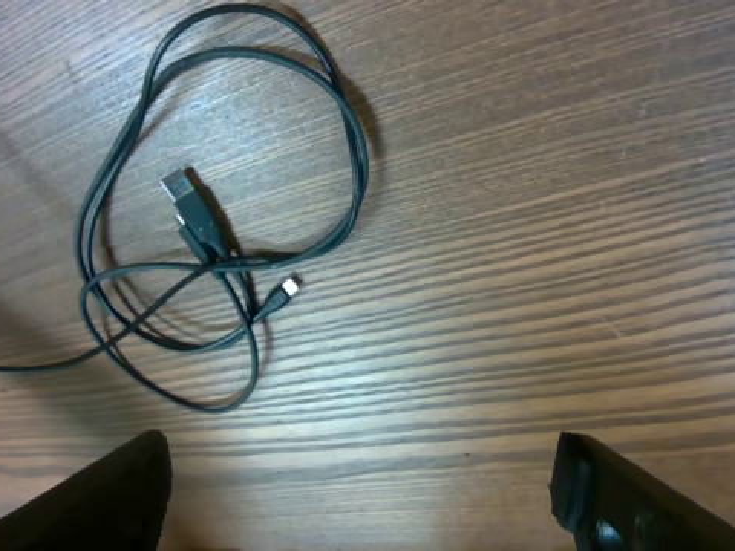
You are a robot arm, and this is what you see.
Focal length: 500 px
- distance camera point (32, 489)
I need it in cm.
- 42.8 cm, roughly.
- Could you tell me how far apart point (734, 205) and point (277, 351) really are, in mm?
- 231 mm
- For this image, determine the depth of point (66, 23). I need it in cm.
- Depth: 23.9 cm.
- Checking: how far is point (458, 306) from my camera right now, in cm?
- Estimated at 24.7 cm.
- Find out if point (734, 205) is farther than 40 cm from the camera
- No.
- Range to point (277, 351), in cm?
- Close to 29.0 cm.
